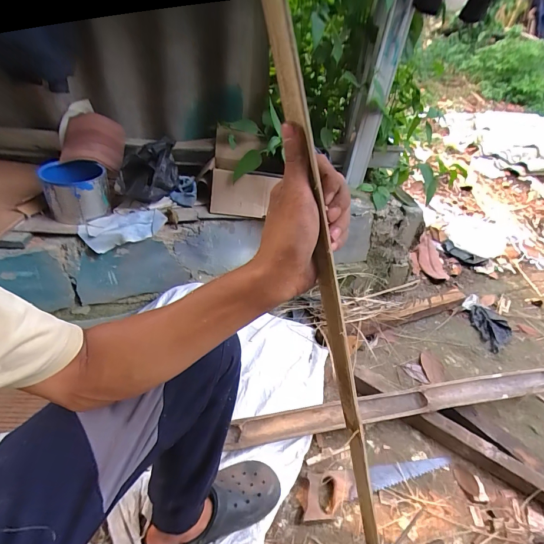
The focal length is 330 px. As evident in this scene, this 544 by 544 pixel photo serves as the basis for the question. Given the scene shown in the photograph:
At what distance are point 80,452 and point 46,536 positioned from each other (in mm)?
75

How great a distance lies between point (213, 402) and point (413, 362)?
857mm

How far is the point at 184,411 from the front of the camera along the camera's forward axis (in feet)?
1.370

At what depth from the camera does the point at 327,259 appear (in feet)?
0.943

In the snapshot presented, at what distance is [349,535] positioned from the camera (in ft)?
2.360

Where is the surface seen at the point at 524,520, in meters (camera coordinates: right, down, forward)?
(0.579, 0.571, 0.760)

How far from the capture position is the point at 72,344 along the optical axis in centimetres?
32.4

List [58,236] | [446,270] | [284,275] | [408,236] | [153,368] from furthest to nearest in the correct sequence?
1. [446,270]
2. [408,236]
3. [58,236]
4. [153,368]
5. [284,275]

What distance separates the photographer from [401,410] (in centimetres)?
87.6

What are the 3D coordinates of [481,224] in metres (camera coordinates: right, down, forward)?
(1.121, -0.253, 1.768)

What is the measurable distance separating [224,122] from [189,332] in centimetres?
87.0

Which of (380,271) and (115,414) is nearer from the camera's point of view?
(115,414)

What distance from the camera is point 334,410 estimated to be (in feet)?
2.848

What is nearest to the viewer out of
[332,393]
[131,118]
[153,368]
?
[153,368]

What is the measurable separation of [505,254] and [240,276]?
1.795 meters

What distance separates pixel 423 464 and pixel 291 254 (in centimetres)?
86.1

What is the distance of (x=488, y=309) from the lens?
1346 mm

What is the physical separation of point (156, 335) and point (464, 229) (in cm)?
183.1

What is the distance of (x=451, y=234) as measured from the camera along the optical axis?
1737 mm

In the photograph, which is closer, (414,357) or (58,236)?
(58,236)

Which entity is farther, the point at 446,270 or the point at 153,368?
the point at 446,270

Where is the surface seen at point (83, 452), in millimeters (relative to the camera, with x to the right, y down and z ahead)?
(-211, 203, 372)

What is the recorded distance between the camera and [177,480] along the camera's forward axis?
51.8 centimetres
